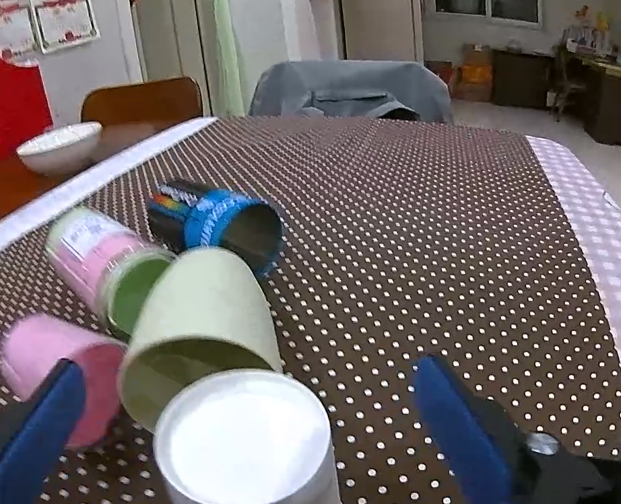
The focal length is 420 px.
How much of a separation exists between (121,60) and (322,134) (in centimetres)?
121.1

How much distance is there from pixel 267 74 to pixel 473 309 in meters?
0.893

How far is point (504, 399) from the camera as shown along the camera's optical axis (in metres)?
0.211

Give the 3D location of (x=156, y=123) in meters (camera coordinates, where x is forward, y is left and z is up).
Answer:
(0.847, 0.336, 0.288)

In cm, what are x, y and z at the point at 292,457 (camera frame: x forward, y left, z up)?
(10.4, 0.3, -5.6)

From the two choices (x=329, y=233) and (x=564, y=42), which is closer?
(x=329, y=233)

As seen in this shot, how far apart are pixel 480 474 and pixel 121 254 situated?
23.6 centimetres

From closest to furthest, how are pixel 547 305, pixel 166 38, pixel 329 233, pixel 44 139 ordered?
pixel 547 305
pixel 329 233
pixel 44 139
pixel 166 38

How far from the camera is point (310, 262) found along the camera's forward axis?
1.123ft

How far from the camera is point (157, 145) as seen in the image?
679mm

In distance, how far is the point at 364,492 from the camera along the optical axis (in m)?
0.173

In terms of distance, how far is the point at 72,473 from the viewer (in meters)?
0.172

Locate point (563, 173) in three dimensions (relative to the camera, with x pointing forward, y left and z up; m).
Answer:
(0.493, -0.355, 0.105)

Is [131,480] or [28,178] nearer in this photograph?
[131,480]

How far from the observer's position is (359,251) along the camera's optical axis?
0.355 meters

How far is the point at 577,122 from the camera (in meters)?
3.345

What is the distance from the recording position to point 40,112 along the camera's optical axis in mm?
877

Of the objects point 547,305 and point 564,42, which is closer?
point 547,305

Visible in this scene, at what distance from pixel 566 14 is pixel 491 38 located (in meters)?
1.008

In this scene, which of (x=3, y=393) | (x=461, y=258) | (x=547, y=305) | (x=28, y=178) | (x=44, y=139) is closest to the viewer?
(x=3, y=393)

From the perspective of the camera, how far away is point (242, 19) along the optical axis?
6.946 ft

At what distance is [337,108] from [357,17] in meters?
2.912

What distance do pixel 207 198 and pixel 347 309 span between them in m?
0.134
